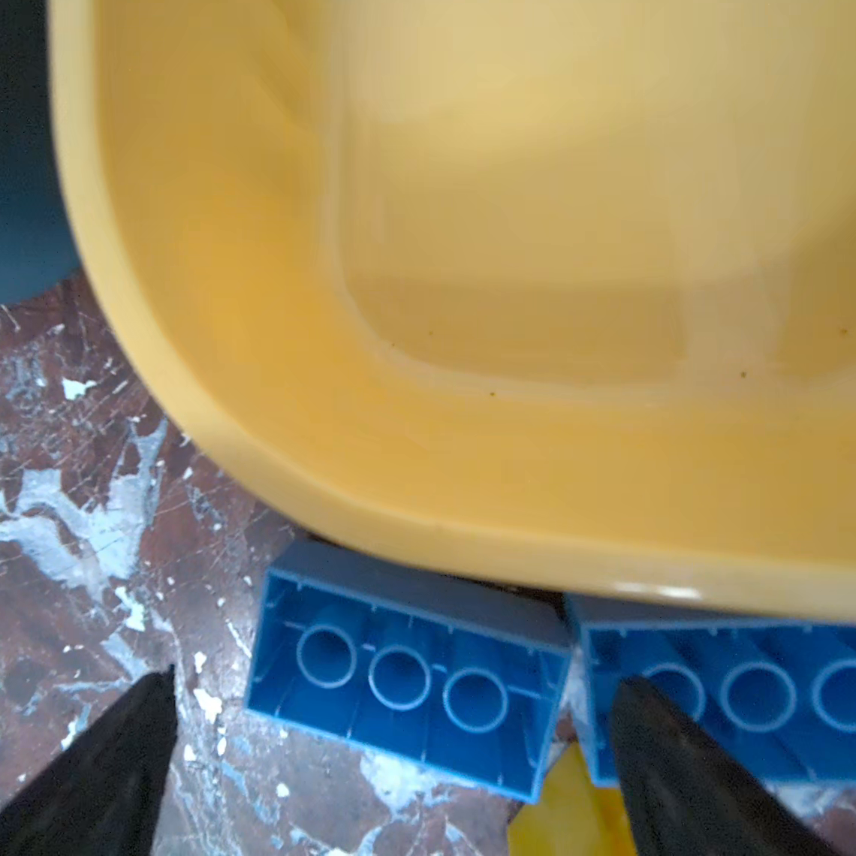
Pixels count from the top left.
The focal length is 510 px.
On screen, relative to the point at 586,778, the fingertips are higher.
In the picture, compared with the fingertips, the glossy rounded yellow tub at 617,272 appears higher.
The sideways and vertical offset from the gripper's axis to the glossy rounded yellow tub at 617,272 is 2.0 inches to the right and 2.5 inches up.
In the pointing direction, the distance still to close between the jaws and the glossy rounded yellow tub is 1.9 inches.
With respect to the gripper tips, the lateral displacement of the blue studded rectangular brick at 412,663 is 0.3 inches to the right.
